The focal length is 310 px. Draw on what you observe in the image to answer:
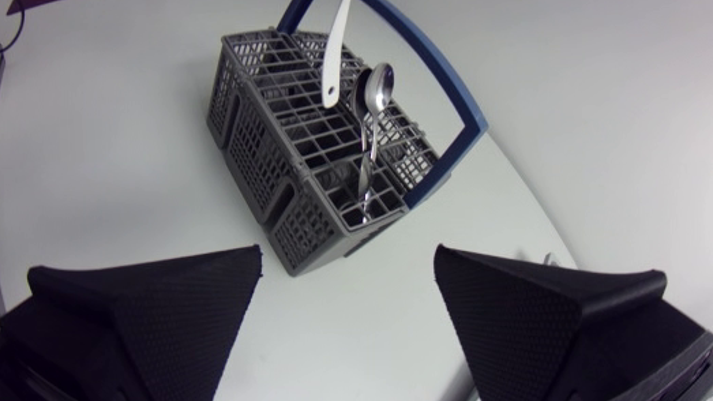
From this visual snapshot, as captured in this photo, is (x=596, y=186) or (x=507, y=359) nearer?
(x=507, y=359)

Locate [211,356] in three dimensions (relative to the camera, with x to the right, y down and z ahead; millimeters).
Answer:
(-41, 46, 74)

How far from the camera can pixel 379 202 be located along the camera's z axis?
0.232 meters

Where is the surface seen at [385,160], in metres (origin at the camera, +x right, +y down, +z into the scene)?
(0.024, -0.033, 0.257)

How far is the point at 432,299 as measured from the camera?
36.1 centimetres

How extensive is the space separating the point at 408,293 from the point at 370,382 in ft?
0.378

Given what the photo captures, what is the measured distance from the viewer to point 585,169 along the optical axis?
55.9cm

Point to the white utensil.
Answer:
[344,12]

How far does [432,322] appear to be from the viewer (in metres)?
0.344

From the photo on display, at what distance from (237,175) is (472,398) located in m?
0.353

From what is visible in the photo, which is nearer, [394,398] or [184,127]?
[394,398]

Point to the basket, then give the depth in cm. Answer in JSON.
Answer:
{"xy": [297, 137], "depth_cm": 23.6}

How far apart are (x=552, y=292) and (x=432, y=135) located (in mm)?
523

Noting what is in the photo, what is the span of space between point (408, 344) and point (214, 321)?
286 mm

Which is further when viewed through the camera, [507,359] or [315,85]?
[315,85]

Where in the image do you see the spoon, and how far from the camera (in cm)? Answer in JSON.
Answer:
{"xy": [374, 92], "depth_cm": 23.8}

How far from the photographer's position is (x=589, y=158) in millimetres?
545

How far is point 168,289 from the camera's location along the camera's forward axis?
5.6cm

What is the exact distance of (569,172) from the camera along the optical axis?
0.590 m

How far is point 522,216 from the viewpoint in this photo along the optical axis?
575 mm
